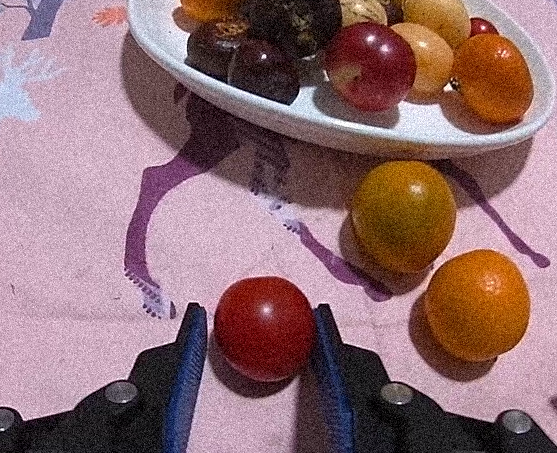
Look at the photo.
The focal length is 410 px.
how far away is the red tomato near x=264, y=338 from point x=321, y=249 Just about 5 centimeters.
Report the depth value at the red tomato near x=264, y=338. Around 10 centimeters.
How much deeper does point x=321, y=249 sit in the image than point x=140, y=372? Approximately 6 centimeters.
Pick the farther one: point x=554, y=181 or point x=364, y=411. Point x=554, y=181 is more distant.
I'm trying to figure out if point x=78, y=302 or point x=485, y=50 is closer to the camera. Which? Going with point x=78, y=302.
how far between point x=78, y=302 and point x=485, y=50 Close to 20 centimeters.
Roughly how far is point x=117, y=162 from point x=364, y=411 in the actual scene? About 14 centimeters, straight-line.
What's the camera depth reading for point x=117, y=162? I'd estimate 16 centimeters.
